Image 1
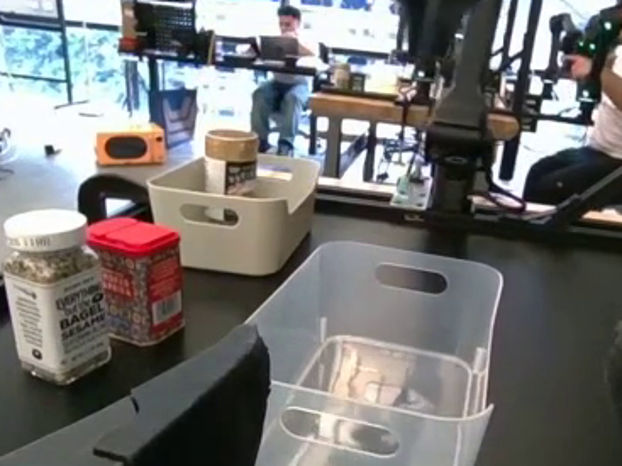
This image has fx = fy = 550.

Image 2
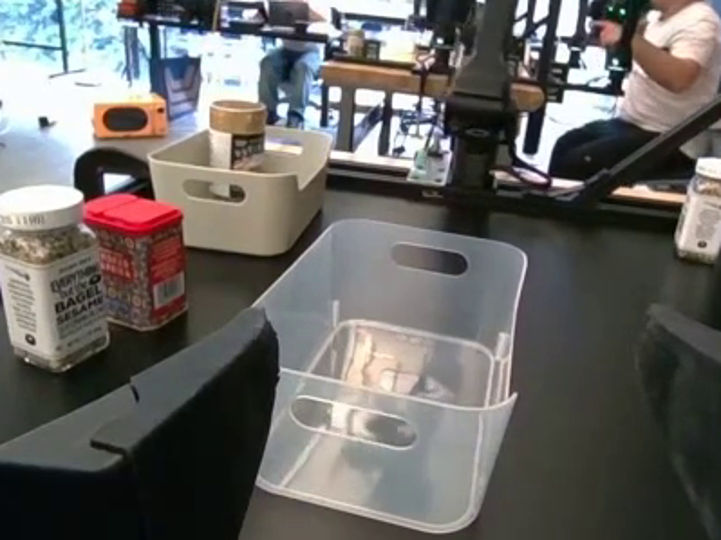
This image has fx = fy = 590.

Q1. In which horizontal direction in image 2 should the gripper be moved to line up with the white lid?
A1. left

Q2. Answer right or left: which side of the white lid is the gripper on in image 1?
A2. right

